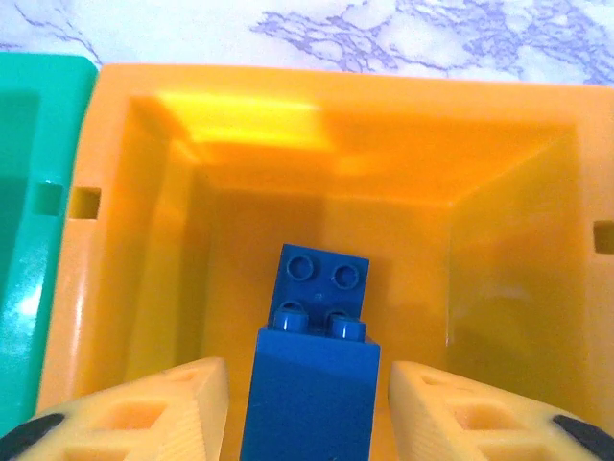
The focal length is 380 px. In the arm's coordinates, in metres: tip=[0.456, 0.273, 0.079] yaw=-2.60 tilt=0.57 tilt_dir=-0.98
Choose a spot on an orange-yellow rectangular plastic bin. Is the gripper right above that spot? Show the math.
Orange-yellow rectangular plastic bin: pixel (126, 144)
Spot straight below the gripper: (309, 379)
Error right in the image ≈ -0.041 m
Error up in the image ≈ 0.054 m
Image right, in the arm's axes = (cos(yaw), sin(yaw)) = (cos(-2.60), sin(-2.60)) = (-0.857, -0.516)
Image up, in the arm's axes = (-sin(yaw), cos(yaw)) = (0.516, -0.857)
Move = error right × image right + error up × image up = -0.041 × (-0.857, -0.516) + 0.054 × (0.516, -0.857) = (0.063, -0.025) m
Goal = tip + move = (0.456, 0.273) + (0.063, -0.025) = (0.519, 0.248) m
Length of the move = √(0.063² + (-0.025)²) = 0.068 m
Lined up (within 0.02 m)? 0.068 ≥ 0.02, so no
